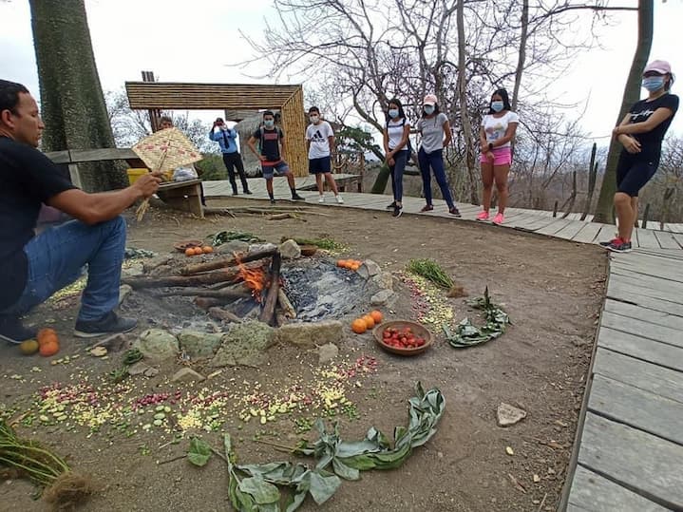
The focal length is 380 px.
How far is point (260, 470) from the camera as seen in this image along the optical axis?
4.39 ft

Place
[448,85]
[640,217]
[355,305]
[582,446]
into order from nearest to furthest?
[582,446] < [355,305] < [448,85] < [640,217]

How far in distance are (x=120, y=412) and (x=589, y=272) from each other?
3.83 meters

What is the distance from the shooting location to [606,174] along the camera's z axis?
6895 millimetres

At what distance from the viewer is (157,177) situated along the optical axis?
2.17m

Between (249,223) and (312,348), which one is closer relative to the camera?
(312,348)

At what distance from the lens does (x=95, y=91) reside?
5.99 metres

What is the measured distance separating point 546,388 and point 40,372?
8.21 feet

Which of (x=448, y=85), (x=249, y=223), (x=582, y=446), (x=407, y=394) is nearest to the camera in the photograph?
(x=582, y=446)

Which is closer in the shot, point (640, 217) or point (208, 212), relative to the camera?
point (208, 212)

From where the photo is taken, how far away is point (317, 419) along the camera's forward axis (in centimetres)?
160

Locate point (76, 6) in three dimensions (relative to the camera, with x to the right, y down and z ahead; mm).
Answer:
(-3927, -3702, 5641)

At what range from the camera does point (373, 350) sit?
7.14 feet

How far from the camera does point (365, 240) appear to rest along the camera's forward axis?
4.75 metres

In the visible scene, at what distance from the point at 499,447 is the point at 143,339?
177cm

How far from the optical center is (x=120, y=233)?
7.25 feet

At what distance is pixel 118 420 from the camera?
5.27 ft

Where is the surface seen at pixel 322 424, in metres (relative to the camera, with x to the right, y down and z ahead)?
(-0.08, 0.68, 1.53)

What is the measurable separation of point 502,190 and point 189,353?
4684 mm

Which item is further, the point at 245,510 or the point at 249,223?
the point at 249,223

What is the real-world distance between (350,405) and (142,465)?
0.84 metres

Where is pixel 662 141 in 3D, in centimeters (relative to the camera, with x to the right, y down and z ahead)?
(315, -113, 373)

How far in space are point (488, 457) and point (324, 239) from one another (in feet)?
10.6
